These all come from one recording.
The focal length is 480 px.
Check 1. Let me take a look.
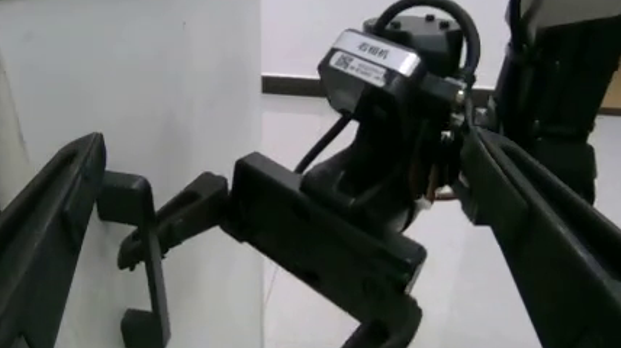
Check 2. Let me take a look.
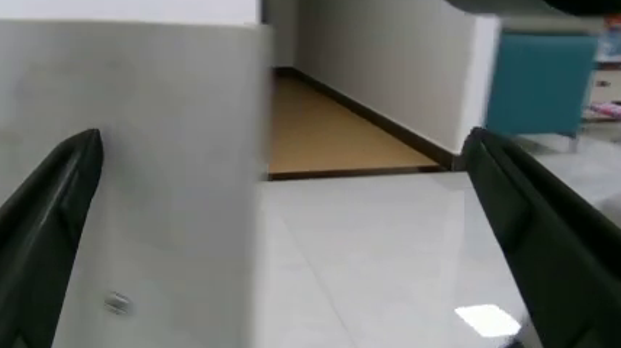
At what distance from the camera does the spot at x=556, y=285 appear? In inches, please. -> 3.6 in
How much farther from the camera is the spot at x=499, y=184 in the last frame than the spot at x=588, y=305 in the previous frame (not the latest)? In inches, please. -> 1.0 in
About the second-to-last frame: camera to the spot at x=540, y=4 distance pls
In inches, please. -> 10.7 in
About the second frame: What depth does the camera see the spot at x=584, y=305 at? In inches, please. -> 3.3 in
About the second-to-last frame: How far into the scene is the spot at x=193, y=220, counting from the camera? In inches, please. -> 9.4 in
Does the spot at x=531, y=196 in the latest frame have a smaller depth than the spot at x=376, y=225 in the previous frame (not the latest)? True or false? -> true
